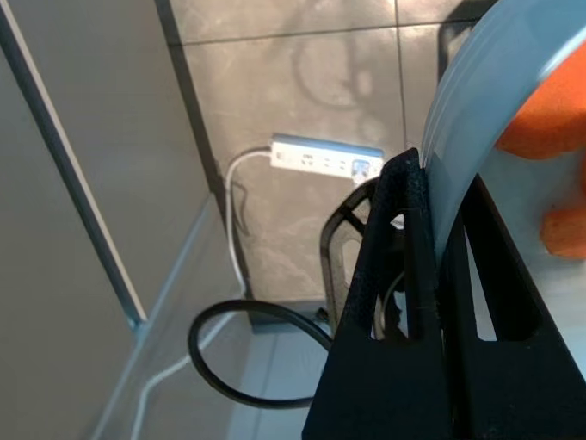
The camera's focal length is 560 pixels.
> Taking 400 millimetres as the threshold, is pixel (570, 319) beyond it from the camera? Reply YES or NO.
NO
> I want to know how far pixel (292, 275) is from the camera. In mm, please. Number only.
1261
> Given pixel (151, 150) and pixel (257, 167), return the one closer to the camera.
pixel (151, 150)
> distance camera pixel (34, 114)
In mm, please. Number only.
579
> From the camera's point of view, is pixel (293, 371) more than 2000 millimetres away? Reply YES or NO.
NO
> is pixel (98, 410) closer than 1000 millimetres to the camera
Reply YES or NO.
YES
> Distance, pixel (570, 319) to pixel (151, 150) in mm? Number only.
699
